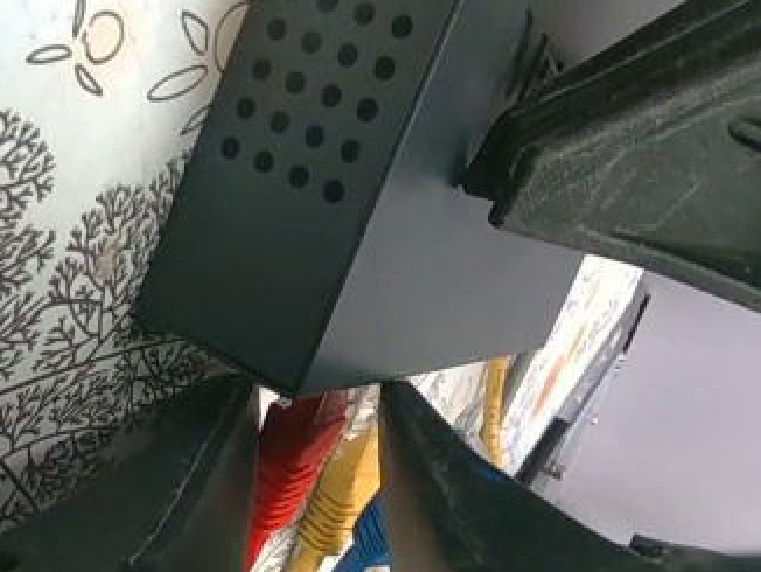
Measure the gap from the fingertips to the red plug. Report lengths in cm.
Answer:
~0.7cm
